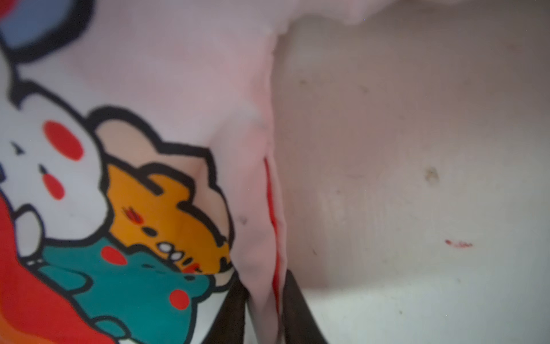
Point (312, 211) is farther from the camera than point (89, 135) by 2 centimeters.
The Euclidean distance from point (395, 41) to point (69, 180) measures 13 centimeters.
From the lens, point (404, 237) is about 9 centimeters away.
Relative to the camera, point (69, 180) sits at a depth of 7 centimeters.
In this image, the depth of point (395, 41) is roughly 7 centimeters.
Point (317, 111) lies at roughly 7 centimeters from the camera.
